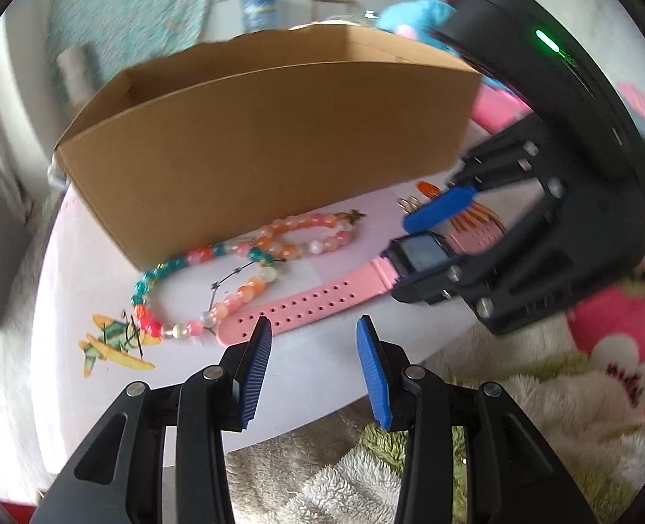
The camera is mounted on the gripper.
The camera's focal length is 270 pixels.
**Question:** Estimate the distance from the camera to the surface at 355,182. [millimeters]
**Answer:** 204

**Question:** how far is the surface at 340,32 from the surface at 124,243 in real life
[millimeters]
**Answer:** 342

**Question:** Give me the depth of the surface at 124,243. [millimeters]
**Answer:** 141

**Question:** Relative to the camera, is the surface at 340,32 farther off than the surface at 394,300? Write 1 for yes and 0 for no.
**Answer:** 1

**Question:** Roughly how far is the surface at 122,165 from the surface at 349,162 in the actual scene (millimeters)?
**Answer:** 152

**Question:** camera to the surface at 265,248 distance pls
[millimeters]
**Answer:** 176

